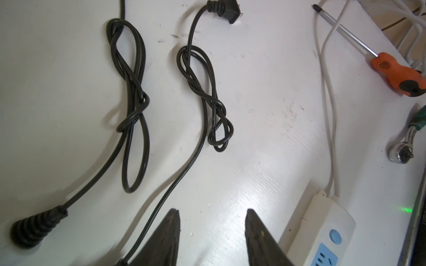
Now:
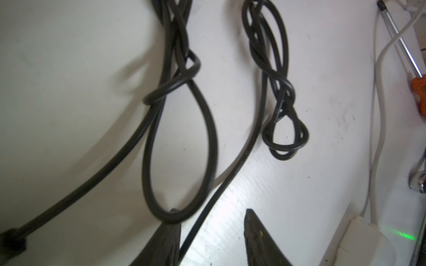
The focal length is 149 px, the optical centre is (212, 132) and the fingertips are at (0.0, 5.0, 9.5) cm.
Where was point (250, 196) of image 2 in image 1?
[206, 181]
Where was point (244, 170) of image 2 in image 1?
[198, 163]
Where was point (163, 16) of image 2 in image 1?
[126, 80]
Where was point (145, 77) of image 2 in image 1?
[120, 116]
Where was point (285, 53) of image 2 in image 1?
[213, 83]
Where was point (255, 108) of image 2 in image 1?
[202, 120]
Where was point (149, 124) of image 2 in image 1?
[124, 142]
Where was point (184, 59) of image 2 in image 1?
[139, 102]
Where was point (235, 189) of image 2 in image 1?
[193, 177]
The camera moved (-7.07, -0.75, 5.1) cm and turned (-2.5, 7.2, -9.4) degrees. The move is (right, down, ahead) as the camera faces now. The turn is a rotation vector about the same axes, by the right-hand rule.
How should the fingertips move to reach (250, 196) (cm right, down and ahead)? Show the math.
In image 1: (206, 181)
Lens distortion: small
With the camera's turn undone = (206, 181) rotated by (2.5, -7.2, 9.4) degrees = (180, 171)
Disparity in x = 180 - 250 = -70 px
Pixels from centre = 180 - 212 = -32 px
Depth = (focal length · move right - pixels from centre · move ahead) / disparity = (149 · (-7.07) - (-32) · 5.1) / (-70) = (-1053.43 - (-163.2)) / (-70) = -890.23 / (-70) = 12.7 cm
Right of the camera ≈ 3.3 cm
Down from the camera ≈ 5.1 cm
Offset = (right, down, depth) - fingertips = (3.3, 5.1, 12.7) - (0.0, 5.0, 9.5) = (3.3, 0.1, 3.2) cm
Between the fingers? no
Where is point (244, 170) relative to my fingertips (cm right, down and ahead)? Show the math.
In image 1: (198, 163)
Lens distortion: small
With the camera's turn undone = (198, 163) rotated by (2.5, -7.2, 9.4) degrees = (175, 153)
Disparity in x = 175 - 244 = -69 px
Pixels from centre = 175 - 212 = -37 px
Depth = (focal length · move right - pixels from centre · move ahead) / disparity = (149 · (-7.07) - (-37) · 5.1) / (-69) = (-1053.43 - (-188.7)) / (-69) = -864.73 / (-69) = 12.5 cm
Right of the camera ≈ 2.7 cm
Down from the camera ≈ 3.0 cm
Offset = (right, down, depth) - fingertips = (2.7, 3.0, 12.5) - (0.0, 5.0, 9.5) = (2.7, -2.0, 3.0) cm
Between the fingers? no
